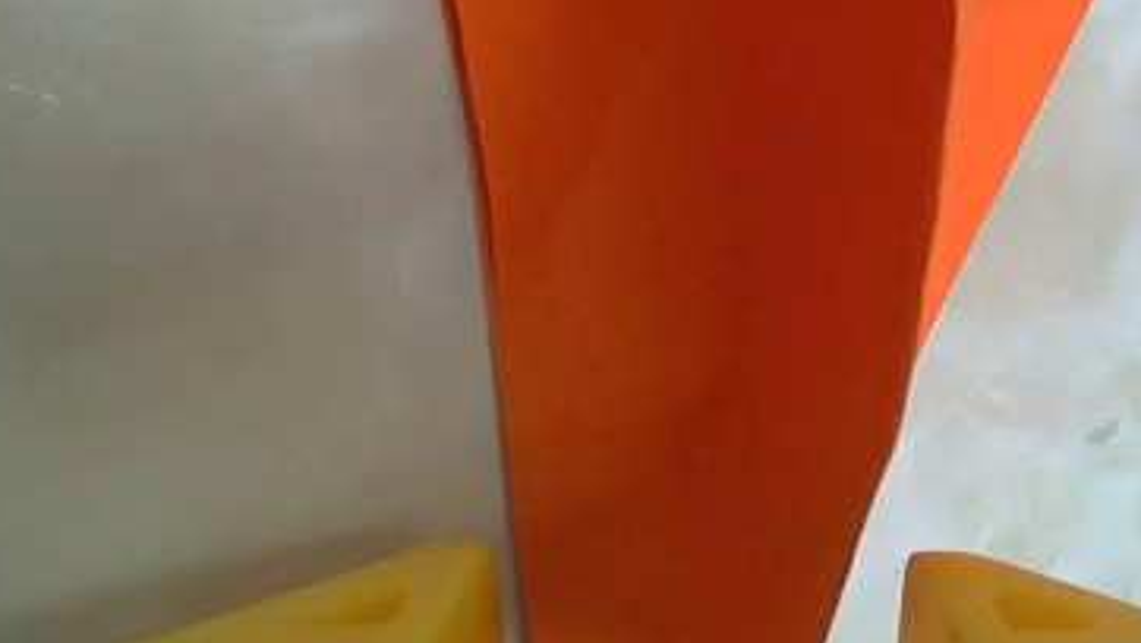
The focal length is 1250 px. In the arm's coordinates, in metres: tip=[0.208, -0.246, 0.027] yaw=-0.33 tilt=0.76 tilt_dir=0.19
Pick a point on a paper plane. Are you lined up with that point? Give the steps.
Paper plane: pixel (701, 178)
Spot straight below the gripper: (658, 581)
Offset right in the image ≈ -0.001 m
Offset up in the image ≈ 0.033 m
Image right, in the arm's axes = (cos(yaw), sin(yaw)) = (cos(-0.33), sin(-0.33)) = (0.946, -0.324)
Image up, in the arm's axes = (-sin(yaw), cos(yaw)) = (0.324, 0.946)
Move = offset right × image right + offset up × image up = -0.001 × (0.946, -0.324) + 0.033 × (0.324, 0.946) = (0.010, 0.032) m
Goal = tip + move = (0.208, -0.246) + (0.010, 0.032) = (0.218, -0.214) m
Distance to move = √(0.010² + 0.032²) = 0.034 m
Lined up (within 0.02 m)? 0.034 ≥ 0.02, so no
